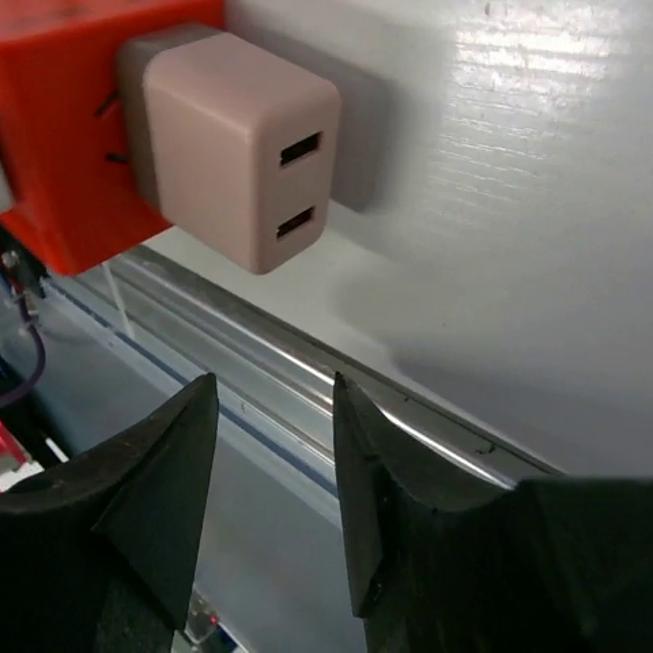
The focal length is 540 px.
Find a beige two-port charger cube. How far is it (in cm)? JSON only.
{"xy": [234, 151], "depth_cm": 10.0}
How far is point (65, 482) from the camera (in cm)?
7.8
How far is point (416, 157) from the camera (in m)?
0.11
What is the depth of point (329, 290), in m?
0.16
